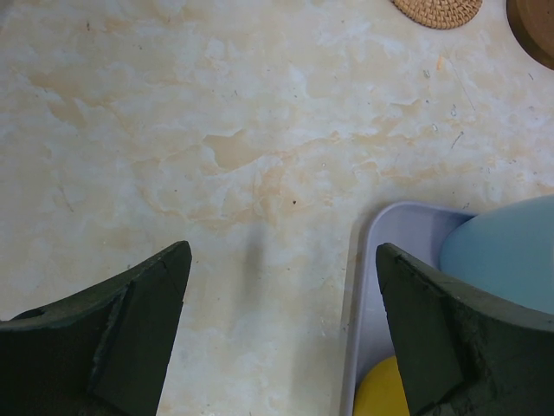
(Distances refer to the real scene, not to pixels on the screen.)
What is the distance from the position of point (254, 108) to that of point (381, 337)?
0.622ft

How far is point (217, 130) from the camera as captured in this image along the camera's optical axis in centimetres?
24.3

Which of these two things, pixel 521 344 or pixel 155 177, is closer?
pixel 521 344

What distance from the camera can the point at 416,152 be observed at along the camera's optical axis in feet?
0.88

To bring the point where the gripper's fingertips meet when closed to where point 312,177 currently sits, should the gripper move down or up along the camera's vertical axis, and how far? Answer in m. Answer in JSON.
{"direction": "up", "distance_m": 0.042}

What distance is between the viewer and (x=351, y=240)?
24.9 cm

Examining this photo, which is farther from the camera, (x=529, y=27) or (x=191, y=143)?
(x=529, y=27)

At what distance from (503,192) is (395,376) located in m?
0.18

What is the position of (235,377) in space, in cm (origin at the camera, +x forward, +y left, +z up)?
(22.1, 3.0, -11.1)

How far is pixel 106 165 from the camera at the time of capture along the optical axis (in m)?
0.23

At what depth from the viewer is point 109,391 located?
0.08 metres

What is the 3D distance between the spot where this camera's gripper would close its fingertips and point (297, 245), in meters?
0.09

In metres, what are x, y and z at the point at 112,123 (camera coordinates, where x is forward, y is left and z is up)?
(0.231, 0.117, 0.059)

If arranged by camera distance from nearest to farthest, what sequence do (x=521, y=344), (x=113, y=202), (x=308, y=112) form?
(x=521, y=344), (x=113, y=202), (x=308, y=112)

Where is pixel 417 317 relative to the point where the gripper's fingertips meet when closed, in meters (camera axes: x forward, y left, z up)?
(-0.046, -0.041, -0.014)

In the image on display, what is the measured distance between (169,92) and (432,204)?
210mm

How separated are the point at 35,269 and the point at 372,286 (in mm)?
224

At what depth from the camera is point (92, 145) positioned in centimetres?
22.7

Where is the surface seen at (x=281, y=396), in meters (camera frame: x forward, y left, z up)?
(0.224, 0.000, -0.125)

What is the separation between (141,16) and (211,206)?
15.1cm

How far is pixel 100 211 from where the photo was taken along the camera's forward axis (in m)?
0.22

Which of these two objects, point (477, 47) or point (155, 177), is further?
point (477, 47)

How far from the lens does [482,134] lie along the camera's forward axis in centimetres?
28.3

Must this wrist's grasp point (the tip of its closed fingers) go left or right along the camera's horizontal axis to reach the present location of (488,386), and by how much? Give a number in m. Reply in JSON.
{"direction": "right", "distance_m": 0.041}

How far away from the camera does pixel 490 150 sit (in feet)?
0.93

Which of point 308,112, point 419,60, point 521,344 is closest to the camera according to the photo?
point 521,344

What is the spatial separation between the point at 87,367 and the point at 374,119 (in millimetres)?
249
